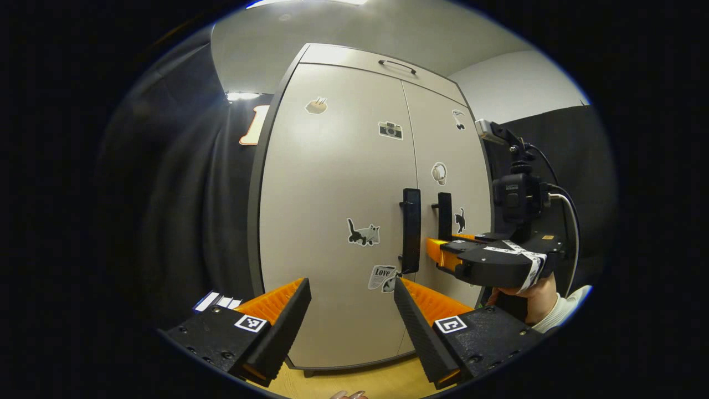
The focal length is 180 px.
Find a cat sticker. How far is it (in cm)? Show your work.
Pixel: (363, 236)
Endpoints: (349, 230), (379, 238)
Apparent span = sqrt((379 - 349)^2 + (238 - 230)^2) = 31 px
True span: about 4.8 cm
Depth = focal length * true span / apparent span = 180 * 4.8 / 31 = 27.9 cm
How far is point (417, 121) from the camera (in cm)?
32.0
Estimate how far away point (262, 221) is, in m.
0.22
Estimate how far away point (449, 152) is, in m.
0.33
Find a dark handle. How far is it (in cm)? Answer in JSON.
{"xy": [410, 205], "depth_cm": 24.8}
